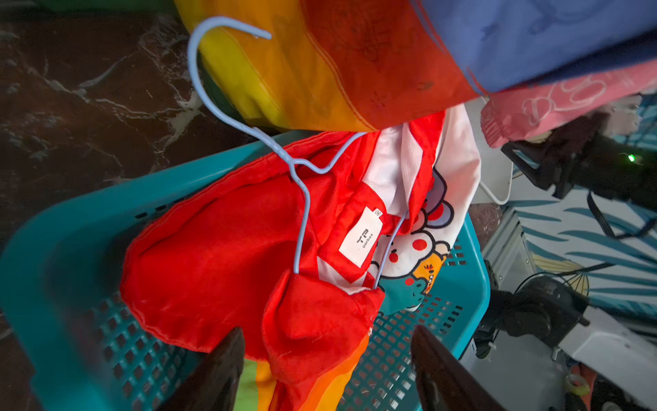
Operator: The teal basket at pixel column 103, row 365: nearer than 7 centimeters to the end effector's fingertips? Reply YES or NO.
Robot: NO
